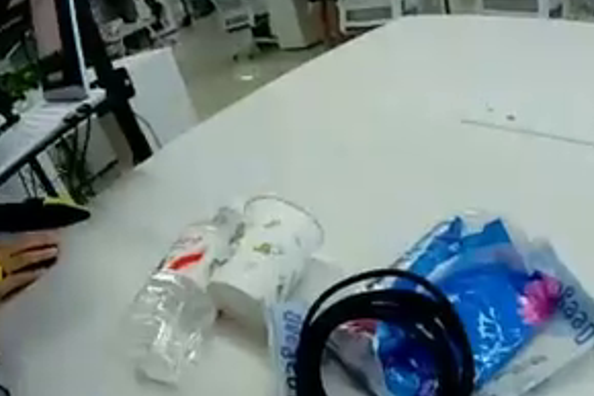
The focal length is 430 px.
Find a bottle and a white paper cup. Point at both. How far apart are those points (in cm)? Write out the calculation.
Bottle: at (171, 314), depth ≈ 29.0 cm
White paper cup: at (281, 241), depth ≈ 31.5 cm
Offset in the image plane ≈ 9.5 cm
Depth offset = 31.5 − 29.0 = 2.5 cm
Distance = √(offset in the image plane² + depth offset²) = √(9.5² + 2.5²) = 9.8 cm
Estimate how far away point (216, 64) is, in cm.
445.1
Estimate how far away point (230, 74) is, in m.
3.915
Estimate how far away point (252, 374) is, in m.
0.288
